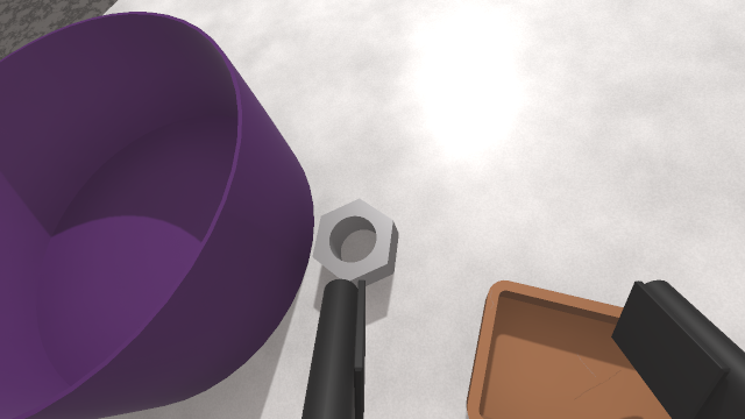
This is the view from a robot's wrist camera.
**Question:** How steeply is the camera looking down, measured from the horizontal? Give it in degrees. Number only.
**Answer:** 64

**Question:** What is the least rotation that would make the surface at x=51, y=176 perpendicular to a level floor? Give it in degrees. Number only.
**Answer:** 2

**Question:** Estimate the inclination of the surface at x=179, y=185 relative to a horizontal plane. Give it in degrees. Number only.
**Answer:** 0

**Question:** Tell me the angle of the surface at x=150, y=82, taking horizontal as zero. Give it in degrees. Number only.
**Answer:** 88

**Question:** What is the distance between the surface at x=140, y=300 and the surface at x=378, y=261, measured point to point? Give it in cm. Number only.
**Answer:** 12.1

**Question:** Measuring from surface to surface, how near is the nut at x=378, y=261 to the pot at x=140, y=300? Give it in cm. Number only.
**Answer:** 0.8

